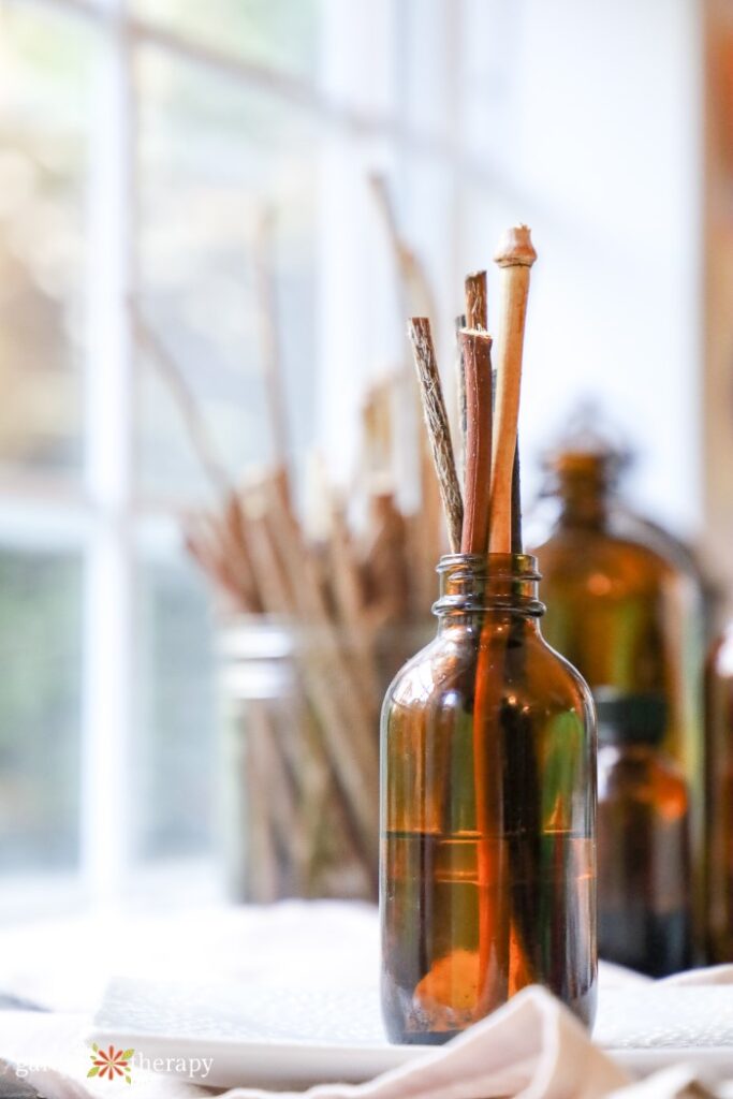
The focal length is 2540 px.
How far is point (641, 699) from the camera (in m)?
0.814
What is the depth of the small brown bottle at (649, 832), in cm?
69.0
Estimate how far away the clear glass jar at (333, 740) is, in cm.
82.4
